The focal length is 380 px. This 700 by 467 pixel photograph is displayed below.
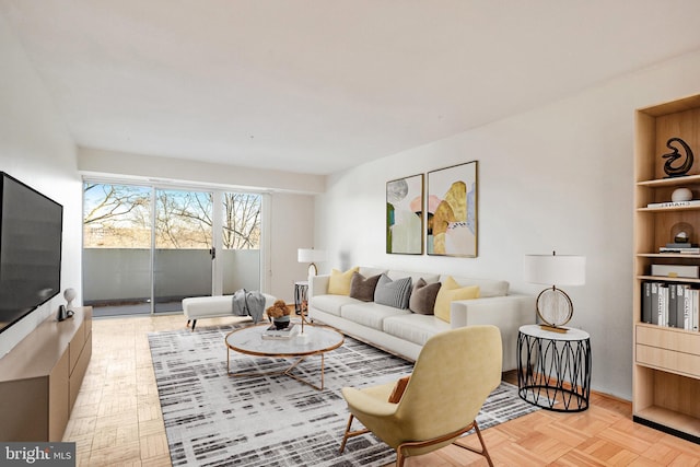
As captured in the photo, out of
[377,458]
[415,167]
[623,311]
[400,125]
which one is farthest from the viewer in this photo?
[415,167]

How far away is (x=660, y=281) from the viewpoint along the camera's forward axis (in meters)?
2.65

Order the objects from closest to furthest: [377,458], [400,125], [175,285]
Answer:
1. [377,458]
2. [400,125]
3. [175,285]

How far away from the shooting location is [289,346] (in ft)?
10.9

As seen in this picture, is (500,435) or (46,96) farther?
(46,96)

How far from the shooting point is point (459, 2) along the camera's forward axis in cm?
211

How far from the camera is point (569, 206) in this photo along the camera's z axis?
3.40m

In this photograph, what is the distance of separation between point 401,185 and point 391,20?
327 centimetres

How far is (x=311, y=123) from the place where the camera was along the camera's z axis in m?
4.26

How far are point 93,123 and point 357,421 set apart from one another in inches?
168

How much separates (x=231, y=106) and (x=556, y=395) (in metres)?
3.89

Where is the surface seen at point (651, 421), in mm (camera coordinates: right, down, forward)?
(2026, 1265, 2564)

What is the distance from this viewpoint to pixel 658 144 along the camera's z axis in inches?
111

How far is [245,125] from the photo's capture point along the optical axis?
4.32 m

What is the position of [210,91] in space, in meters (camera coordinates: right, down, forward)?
(-1.23, -1.26, 3.37)

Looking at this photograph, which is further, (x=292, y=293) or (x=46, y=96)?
(x=292, y=293)

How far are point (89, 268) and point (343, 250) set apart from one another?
4093 millimetres

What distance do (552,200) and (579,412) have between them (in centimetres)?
180

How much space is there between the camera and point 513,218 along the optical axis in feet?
12.8

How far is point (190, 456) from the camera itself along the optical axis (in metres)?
2.16

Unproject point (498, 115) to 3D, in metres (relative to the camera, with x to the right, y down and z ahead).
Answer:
(1.53, -1.22, 3.94)

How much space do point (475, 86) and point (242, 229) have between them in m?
5.13

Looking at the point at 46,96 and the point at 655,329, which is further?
the point at 46,96
